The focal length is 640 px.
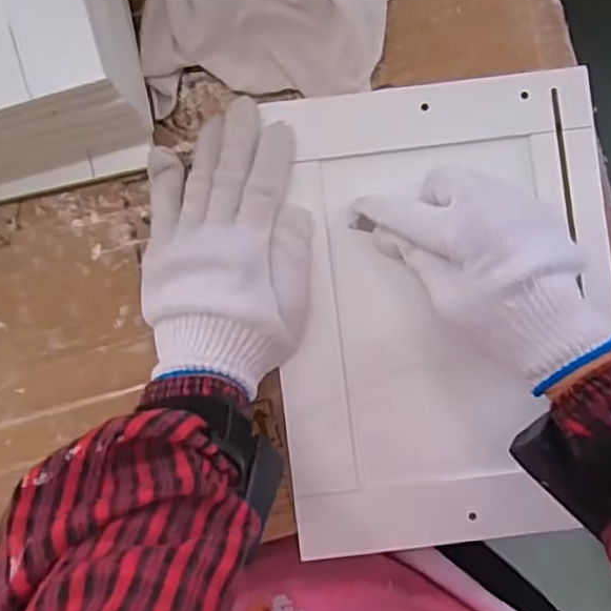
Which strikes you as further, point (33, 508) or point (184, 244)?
point (184, 244)

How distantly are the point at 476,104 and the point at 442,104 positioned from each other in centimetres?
2.2

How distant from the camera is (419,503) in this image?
439 mm

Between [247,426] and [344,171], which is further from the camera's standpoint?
[344,171]

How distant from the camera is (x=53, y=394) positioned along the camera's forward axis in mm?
432

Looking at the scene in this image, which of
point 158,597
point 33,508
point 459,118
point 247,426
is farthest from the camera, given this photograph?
point 459,118

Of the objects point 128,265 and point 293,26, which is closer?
point 293,26

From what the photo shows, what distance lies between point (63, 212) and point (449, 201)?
0.812 ft

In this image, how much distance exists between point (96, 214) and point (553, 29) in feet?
1.062

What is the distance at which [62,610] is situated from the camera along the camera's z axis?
0.817 feet

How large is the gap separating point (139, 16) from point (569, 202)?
300 mm

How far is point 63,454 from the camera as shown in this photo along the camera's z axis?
303mm

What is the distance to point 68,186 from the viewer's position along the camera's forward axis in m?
0.414

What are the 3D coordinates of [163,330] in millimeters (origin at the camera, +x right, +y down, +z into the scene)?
(-88, 14, 408)

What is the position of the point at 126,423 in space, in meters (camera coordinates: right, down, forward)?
(-0.082, 0.052, 0.307)

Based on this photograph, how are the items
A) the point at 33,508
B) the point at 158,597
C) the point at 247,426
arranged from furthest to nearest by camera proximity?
the point at 247,426 > the point at 33,508 > the point at 158,597

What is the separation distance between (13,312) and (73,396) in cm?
6.8

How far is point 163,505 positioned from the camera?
29.6cm

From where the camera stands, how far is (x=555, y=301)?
1.129 ft

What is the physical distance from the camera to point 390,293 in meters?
0.419

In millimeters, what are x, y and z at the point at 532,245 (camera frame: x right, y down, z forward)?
(122, -34, 346)

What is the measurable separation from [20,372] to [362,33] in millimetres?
310

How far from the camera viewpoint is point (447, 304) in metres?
0.371
